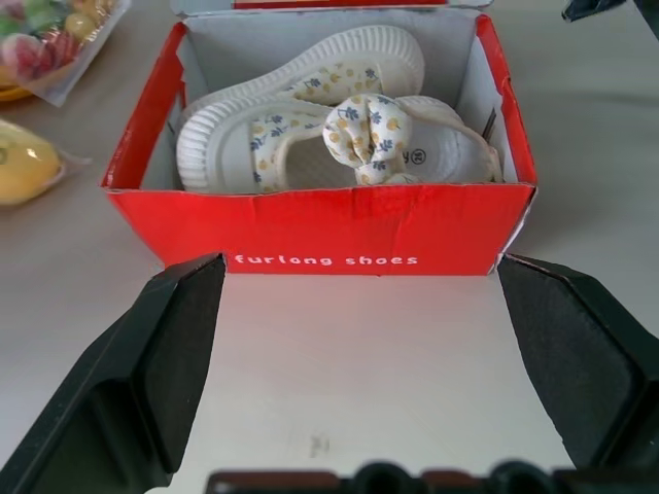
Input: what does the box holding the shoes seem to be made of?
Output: cardboard
Input: Report the depth value at the point at [272, 119]. Answer in cm. A rough figure will do.
Output: 19 cm.
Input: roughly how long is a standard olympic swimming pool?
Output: an olympic swimming pool is 50 metres long.
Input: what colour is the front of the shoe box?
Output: red with white lettering
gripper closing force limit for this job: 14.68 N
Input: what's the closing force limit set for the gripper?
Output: the gripper's closing force limit is 14.68 N.
Input: Does the camera see the point at [316, 26] from a shorter distance than the shoes at [310, 114]? (yes/no)
Output: No.
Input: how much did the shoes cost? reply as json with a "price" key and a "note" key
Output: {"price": null, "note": "can't tell the price from the photo"}
